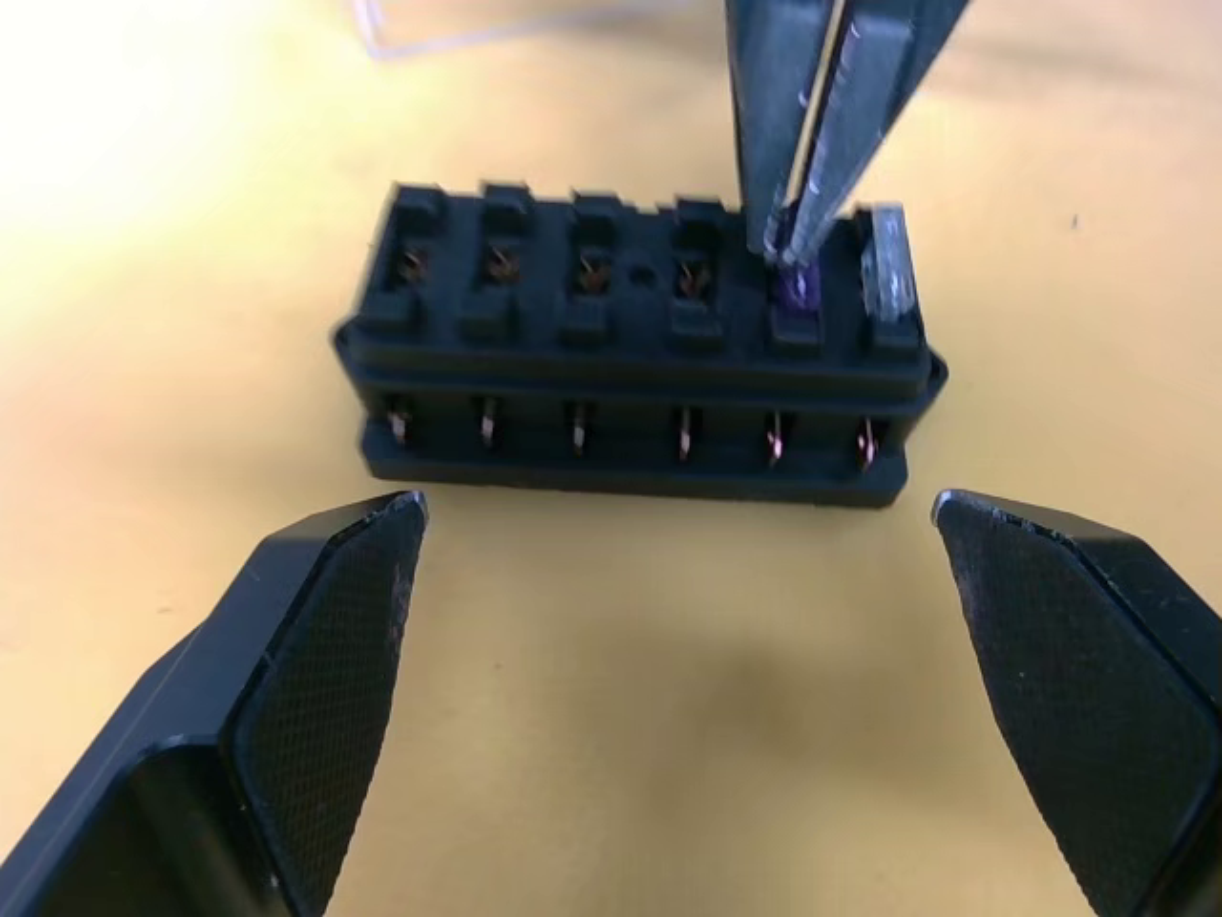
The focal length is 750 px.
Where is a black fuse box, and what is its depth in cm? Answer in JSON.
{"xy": [592, 342], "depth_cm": 11.1}
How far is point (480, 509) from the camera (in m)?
0.13
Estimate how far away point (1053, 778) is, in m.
0.08
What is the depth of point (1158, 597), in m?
0.07
